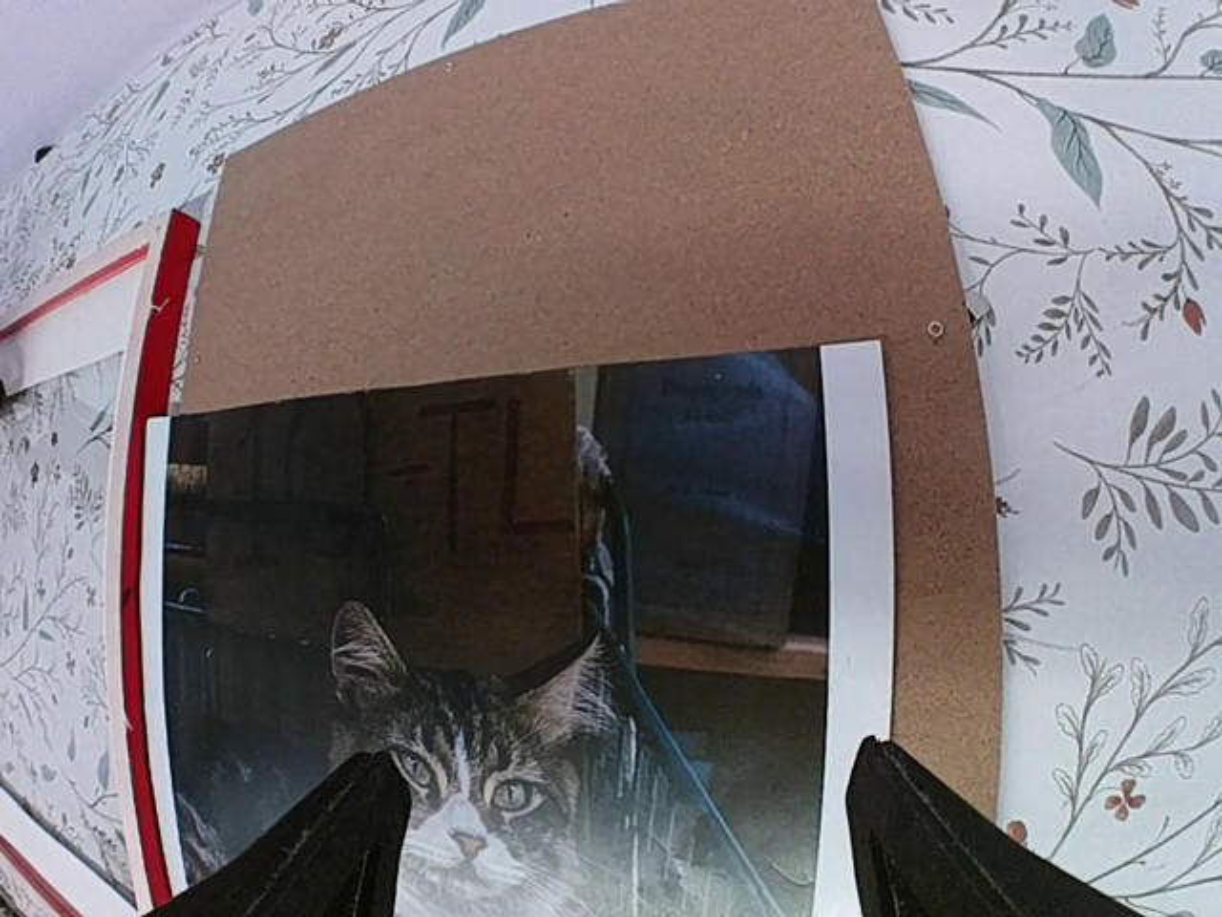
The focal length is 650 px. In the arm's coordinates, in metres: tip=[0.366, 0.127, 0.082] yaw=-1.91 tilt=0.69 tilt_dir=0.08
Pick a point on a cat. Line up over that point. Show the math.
Cat: at (482, 749)
Where the gripper would land: (710, 701)
Error right in the picture: about -0.068 m
Error up in the picture: about -0.019 m
Picture right, in the arm's axes = (cos(yaw), sin(yaw)) = (cos(-1.91), sin(-1.91)) = (-0.333, -0.943)
Picture up, in the arm's axes = (-sin(yaw), cos(yaw)) = (0.943, -0.333)
Move = error right * picture right + error up * picture up = -0.068 * (-0.333, -0.943) + (-0.019) * (0.943, -0.333) = (0.005, 0.070) m
New position = tip + move = (0.366, 0.127) + (0.005, 0.070) = (0.371, 0.197) m
Length of the move = sqrt(0.005^2 + 0.070^2) = 0.070 m
Already lined up (within 0.02 m)? 0.070 >= 0.02, so no
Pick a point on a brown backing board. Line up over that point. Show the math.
Brown backing board: at (646, 180)
Where the gripper would land: (710, 701)
Error right in the picture: about -0.011 m
Error up in the picture: about 0.151 m
Picture right, in the arm's axes = (cos(yaw), sin(yaw)) = (cos(-1.91), sin(-1.91)) = (-0.333, -0.943)
Picture up, in the arm's axes = (-sin(yaw), cos(yaw)) = (0.943, -0.333)
Move = error right * picture right + error up * picture up = -0.011 * (-0.333, -0.943) + 0.151 * (0.943, -0.333) = (0.146, -0.040) m
New position = tip + move = (0.366, 0.127) + (0.146, -0.040) = (0.512, 0.087) m
Length of the move = sqrt(0.146^2 + (-0.040)^2) = 0.151 m
Already lined up (within 0.02 m)? 0.151 >= 0.02, so no
